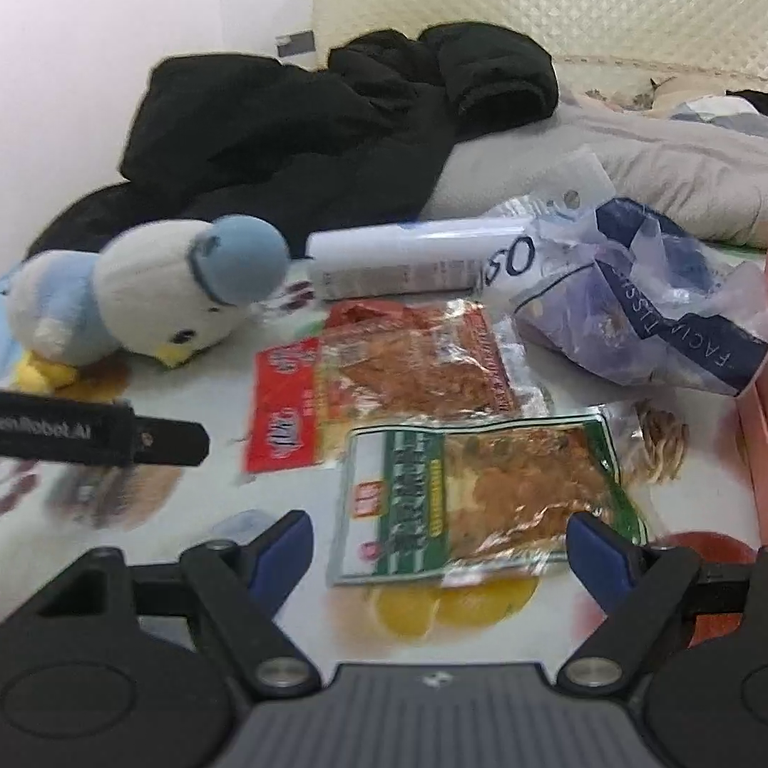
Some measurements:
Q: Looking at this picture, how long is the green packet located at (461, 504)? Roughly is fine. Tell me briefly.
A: Roughly 14cm.
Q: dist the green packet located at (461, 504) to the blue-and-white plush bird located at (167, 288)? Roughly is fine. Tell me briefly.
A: About 24cm, straight-line.
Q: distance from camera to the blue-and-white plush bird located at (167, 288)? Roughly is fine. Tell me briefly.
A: 32cm from the camera.
